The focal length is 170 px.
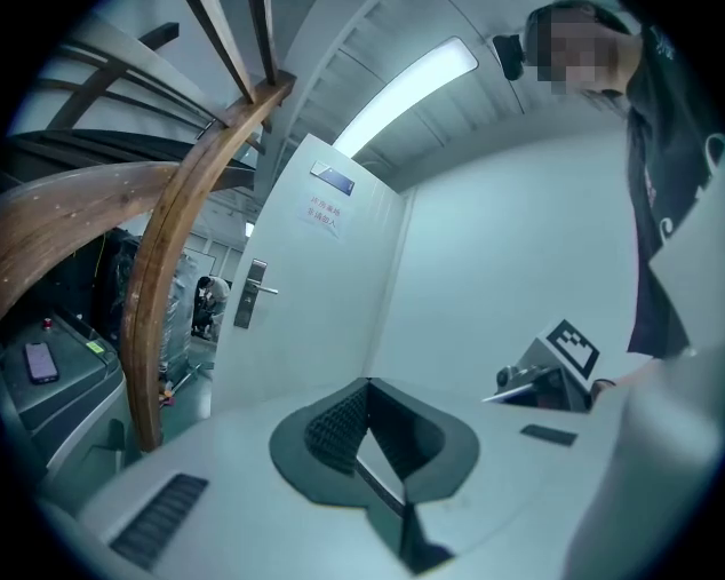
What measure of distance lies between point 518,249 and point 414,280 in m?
0.60

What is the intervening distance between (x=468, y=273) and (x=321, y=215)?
34.28 inches

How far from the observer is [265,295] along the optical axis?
0.81 meters

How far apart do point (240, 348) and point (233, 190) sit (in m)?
2.89

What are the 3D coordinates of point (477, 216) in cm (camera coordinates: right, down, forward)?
(64.9, -41.7, 82.7)

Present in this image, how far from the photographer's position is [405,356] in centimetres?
94.3

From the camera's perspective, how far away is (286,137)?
1245 mm

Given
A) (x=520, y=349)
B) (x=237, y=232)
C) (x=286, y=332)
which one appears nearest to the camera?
(x=520, y=349)

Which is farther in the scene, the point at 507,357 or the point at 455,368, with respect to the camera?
the point at 455,368

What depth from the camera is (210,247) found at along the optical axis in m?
4.14

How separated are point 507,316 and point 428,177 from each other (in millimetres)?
1185

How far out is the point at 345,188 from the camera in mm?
1031

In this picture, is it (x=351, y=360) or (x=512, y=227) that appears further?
(x=351, y=360)

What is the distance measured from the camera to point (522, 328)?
55.1 cm

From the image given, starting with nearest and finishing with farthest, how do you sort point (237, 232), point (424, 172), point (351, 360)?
1. point (351, 360)
2. point (424, 172)
3. point (237, 232)

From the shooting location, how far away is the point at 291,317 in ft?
2.87

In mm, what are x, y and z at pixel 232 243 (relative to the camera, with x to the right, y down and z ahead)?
(-3756, -1358, 4252)

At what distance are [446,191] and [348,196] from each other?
0.68 meters

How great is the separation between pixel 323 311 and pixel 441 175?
1.30 m

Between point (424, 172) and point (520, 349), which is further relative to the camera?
point (424, 172)

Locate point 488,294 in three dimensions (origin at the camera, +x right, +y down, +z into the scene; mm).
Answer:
(589, 21, 698)

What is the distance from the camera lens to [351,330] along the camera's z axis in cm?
107.4

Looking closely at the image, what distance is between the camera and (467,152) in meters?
0.96
